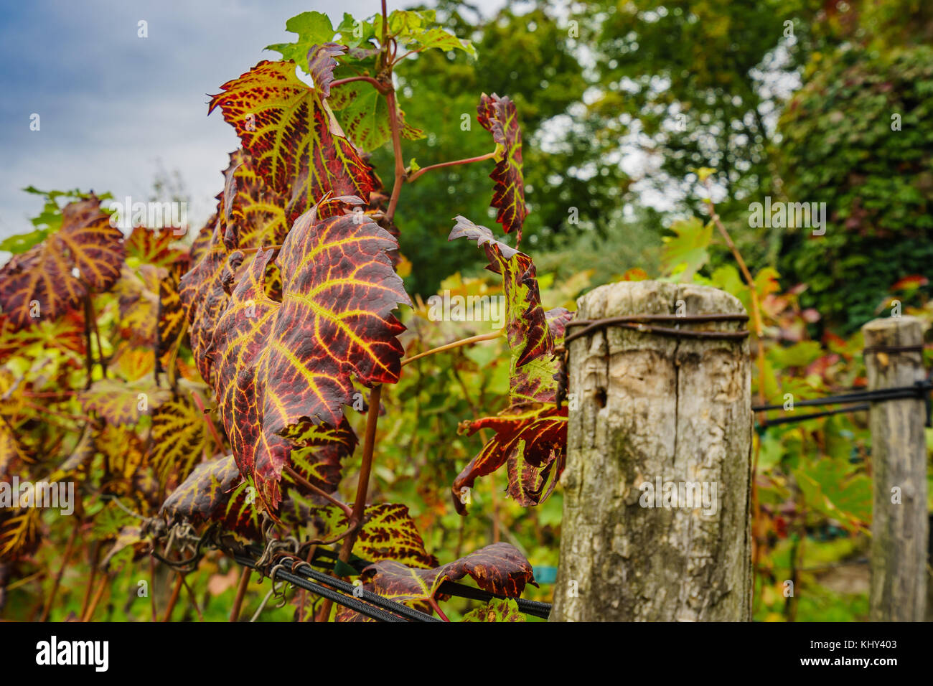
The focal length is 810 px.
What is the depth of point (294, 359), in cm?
39.5
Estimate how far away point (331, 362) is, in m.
0.389
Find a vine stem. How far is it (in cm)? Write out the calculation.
Pixel: (359, 488)
Edge pixels: (326, 621), (382, 385)
Span in the image = √((382 − 326)² + (621 − 385)²) = 243 px
Real span ≈ 14.4 cm
Distance = focal length × real span / span in the image = 810 × 14.4 / 243 = 48.0 cm
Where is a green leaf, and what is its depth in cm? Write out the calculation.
Pixel: (306, 36)
Edge pixels: (282, 58), (348, 15)
Span in the image = √((348 − 282)² + (58 − 15)²) = 79 px
Real span ≈ 4.8 cm
Distance = focal length × real span / span in the image = 810 × 4.8 / 79 = 49.2 cm
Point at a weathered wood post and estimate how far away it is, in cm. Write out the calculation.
Pixel: (652, 457)
Edge pixels: (652, 620), (662, 284)
Span in the image = √((662 − 652)² + (620 − 284)²) = 336 px
Real span ≈ 15.9 cm
Distance = focal length × real span / span in the image = 810 × 15.9 / 336 = 38.3 cm
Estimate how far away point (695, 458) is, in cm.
37.8
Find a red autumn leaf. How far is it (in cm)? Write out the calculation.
Pixel: (307, 340)
Edge pixels: (242, 471), (366, 217)
Span in the image = √((366 − 242)² + (471 − 217)²) = 283 px
Real span ≈ 14.0 cm
Distance = focal length × real span / span in the image = 810 × 14.0 / 283 = 40.1 cm
